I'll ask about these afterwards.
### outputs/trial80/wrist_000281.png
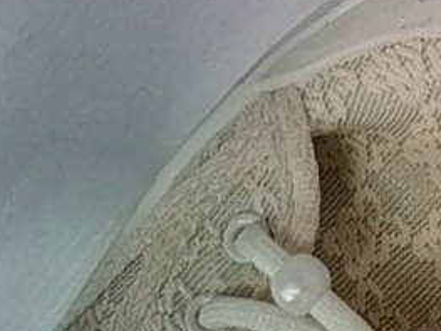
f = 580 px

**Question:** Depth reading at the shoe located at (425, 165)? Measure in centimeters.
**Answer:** ~10.5 cm

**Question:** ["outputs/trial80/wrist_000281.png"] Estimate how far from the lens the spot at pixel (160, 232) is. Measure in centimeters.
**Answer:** ~11.0 cm

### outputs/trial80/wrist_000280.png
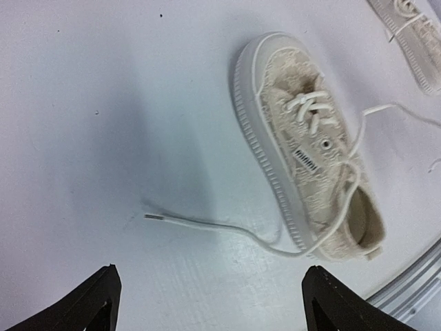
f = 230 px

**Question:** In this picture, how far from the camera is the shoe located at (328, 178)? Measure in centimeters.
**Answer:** ~17.5 cm

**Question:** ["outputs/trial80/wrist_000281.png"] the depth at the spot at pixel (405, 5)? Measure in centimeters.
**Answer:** ~9.6 cm

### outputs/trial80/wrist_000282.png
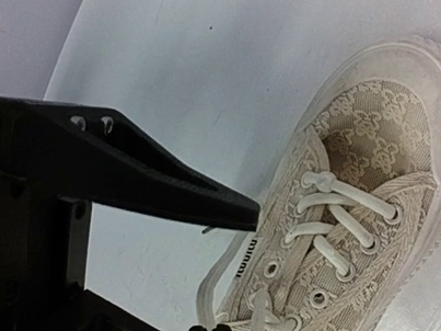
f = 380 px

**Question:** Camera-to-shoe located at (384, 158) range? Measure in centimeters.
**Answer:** ~16.5 cm

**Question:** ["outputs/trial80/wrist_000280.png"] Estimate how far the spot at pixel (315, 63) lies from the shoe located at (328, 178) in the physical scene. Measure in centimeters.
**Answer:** ~11.7 cm

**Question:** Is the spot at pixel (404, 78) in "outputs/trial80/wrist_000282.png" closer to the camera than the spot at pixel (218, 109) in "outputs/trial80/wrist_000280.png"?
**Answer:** yes

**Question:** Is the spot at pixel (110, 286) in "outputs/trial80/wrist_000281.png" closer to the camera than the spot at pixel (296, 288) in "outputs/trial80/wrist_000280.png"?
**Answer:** yes

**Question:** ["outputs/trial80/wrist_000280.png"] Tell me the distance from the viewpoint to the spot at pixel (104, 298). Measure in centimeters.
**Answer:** ~7.6 cm

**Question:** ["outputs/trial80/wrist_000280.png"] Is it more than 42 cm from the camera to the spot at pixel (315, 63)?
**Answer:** no

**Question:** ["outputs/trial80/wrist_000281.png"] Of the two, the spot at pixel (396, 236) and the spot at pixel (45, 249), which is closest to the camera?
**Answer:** the spot at pixel (396, 236)

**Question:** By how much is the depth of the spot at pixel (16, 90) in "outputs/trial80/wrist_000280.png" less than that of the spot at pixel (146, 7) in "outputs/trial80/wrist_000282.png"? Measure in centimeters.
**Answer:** 18.3 cm

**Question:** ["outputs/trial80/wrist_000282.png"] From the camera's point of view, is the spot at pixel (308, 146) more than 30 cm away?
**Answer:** no

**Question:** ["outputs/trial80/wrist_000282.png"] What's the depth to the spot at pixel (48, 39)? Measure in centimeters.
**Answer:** ~55.8 cm

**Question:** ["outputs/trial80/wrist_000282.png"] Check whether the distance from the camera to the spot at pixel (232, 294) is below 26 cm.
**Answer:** yes

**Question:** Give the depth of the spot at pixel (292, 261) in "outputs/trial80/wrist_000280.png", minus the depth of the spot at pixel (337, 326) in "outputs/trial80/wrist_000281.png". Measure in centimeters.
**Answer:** 14.8 cm

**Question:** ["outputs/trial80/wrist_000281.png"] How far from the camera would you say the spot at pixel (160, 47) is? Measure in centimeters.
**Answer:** ~17.1 cm

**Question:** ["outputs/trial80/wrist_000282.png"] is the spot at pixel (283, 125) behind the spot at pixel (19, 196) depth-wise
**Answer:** yes

